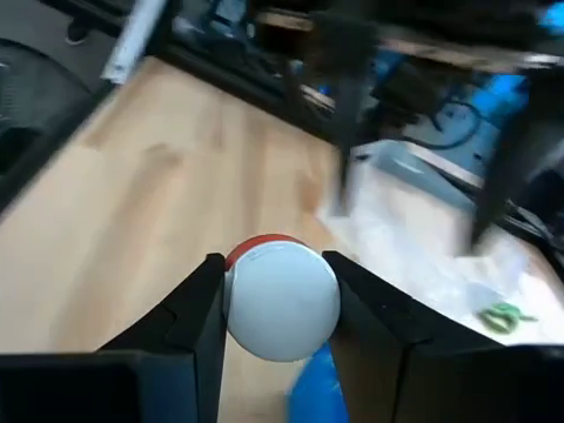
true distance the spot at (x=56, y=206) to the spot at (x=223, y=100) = 30.7 cm
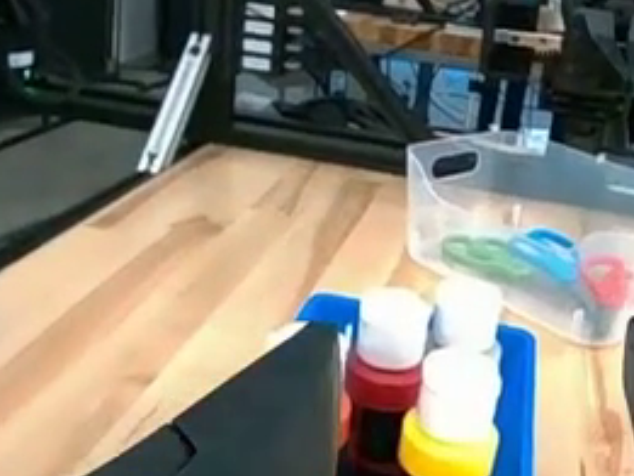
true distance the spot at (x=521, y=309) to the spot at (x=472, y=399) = 27.3 cm
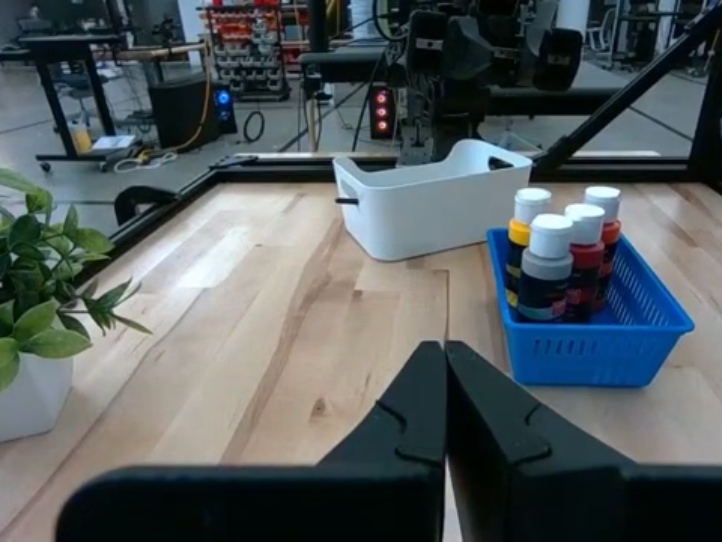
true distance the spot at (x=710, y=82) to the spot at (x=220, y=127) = 496.3 cm
